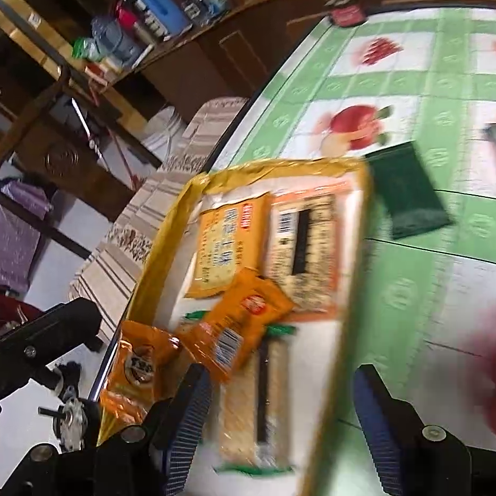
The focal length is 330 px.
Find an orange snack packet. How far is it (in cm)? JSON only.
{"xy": [230, 332], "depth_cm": 22.4}
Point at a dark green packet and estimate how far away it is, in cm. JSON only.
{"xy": [401, 181], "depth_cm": 25.2}
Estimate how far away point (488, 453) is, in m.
0.065
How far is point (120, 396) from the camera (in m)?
0.242
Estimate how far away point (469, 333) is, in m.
0.186
